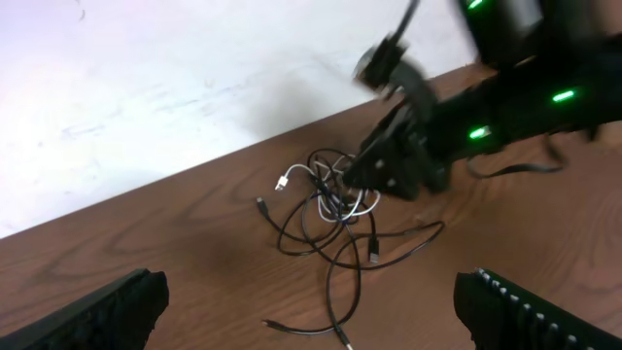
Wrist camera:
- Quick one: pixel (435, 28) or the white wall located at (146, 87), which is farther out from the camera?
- pixel (435, 28)
